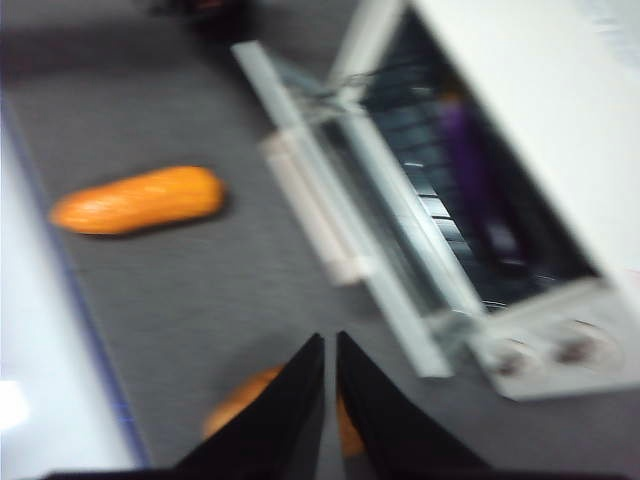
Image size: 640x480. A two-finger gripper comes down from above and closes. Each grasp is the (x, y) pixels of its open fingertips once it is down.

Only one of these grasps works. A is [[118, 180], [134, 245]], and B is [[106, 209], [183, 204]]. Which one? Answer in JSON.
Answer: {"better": "A", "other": "too_narrow"}

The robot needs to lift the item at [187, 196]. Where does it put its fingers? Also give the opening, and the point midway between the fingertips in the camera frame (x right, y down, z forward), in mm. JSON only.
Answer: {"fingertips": [[132, 174], [139, 246]], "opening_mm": 73, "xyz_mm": [-176, -26, 413]}

